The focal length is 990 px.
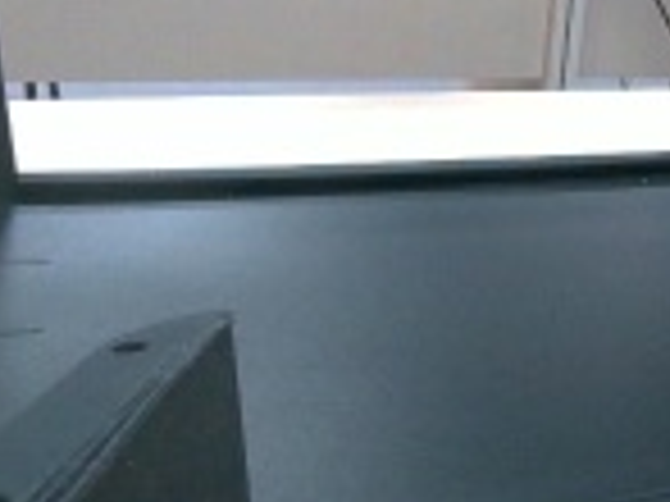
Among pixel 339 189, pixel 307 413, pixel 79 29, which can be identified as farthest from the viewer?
pixel 79 29

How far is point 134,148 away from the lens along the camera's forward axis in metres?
0.418

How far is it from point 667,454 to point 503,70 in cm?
139.5

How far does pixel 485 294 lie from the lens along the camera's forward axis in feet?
0.957

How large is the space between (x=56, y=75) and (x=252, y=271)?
1260 mm

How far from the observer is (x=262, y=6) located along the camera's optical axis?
1468 mm

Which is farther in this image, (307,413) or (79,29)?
(79,29)

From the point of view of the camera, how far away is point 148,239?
1.055ft

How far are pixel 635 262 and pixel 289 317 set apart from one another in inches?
4.39

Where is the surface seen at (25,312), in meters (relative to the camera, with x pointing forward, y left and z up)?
(0.285, 0.079, -0.017)

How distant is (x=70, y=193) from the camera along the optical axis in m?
0.346

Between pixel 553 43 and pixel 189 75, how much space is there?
0.544 meters

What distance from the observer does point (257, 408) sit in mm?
246

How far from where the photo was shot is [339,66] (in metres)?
1.530

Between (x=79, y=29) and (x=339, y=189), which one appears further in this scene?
(x=79, y=29)

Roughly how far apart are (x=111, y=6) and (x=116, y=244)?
47.03 inches

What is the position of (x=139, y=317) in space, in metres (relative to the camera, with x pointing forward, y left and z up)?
(0.282, 0.050, -0.018)

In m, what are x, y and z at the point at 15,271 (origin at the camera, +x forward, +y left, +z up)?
(0.305, 0.087, -0.006)

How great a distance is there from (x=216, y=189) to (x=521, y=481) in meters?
0.169

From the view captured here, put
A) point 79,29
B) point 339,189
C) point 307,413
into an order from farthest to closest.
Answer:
point 79,29 > point 339,189 > point 307,413

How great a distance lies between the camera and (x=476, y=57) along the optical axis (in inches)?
60.89

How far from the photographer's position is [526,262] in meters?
0.308
